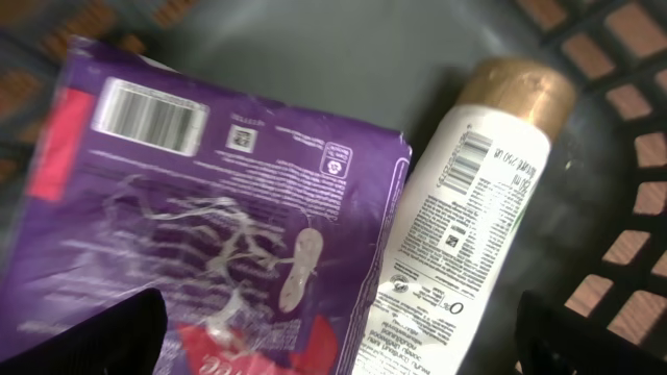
Q1. what is distance of point (x=521, y=159) to the camera
[A] 19.9 cm
[B] 10.1 cm
[C] 14.2 cm
[D] 27.9 cm
A1. C

Q2. what is distance of point (x=460, y=215) to the camera
[A] 14.6 cm
[B] 7.5 cm
A2. A

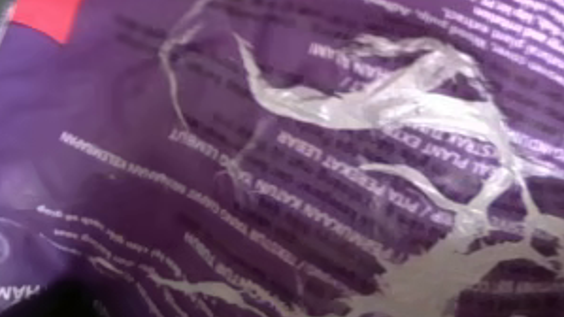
Q3. what is distance of point (x=504, y=270) to the camera
[A] 13.3 cm
[B] 4.5 cm
[C] 7.8 cm
A3. C

Q4. what is distance of point (x=329, y=304) to the camera
[A] 8.0 cm
[B] 11.5 cm
A4. A

